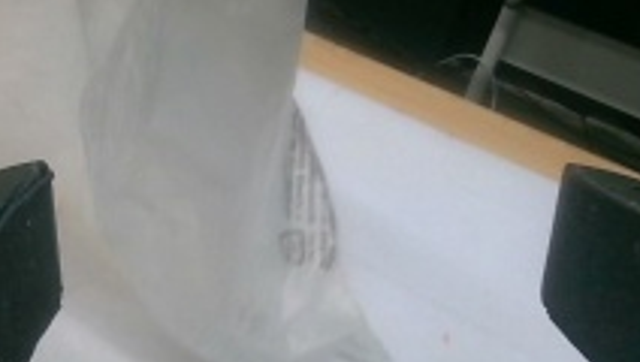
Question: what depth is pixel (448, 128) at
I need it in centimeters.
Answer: approximately 47.8 cm

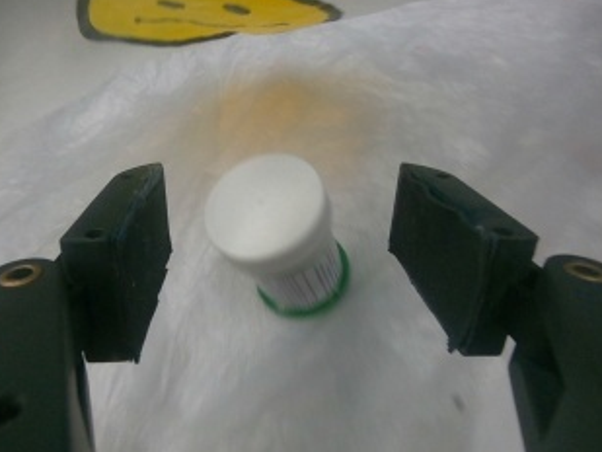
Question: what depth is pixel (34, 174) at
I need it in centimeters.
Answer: approximately 24.1 cm

